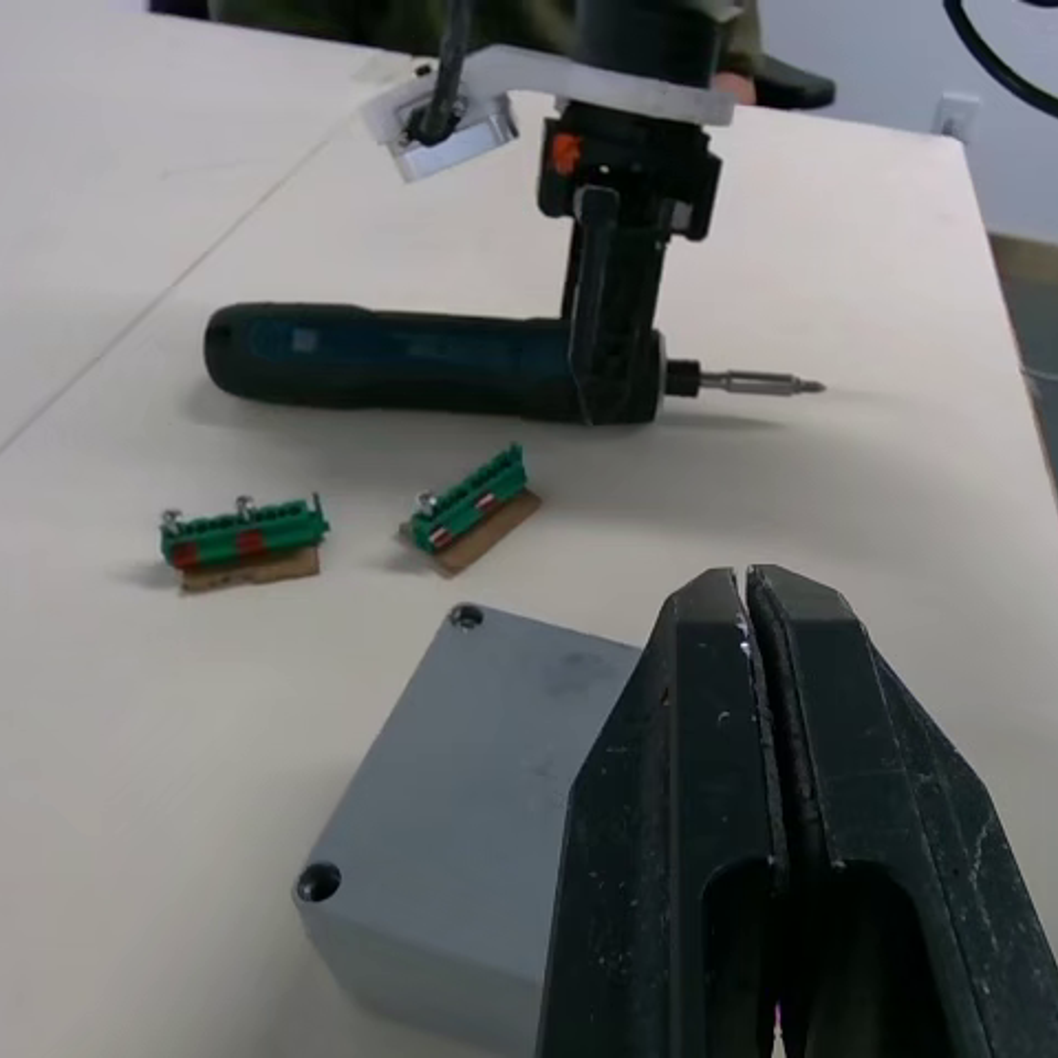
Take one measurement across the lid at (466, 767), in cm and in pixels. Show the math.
Actual size ≈ 9.0 cm
Edges: (401, 1019), (507, 614)
Size in the image = √((507 − 401)² + (1019 − 614)²) = 419 px
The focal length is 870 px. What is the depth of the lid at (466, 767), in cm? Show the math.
Depth = focal length × actual size / size in the image = 870 × 9.0 / 419 = 18.7 cm
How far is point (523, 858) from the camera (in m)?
0.165
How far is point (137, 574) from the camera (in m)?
0.270
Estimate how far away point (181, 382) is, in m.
0.338
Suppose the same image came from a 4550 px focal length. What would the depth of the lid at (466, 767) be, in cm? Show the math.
Depth = focal length × actual size / size in the image = 4550 × 9.0 / 419 = 97.7 cm
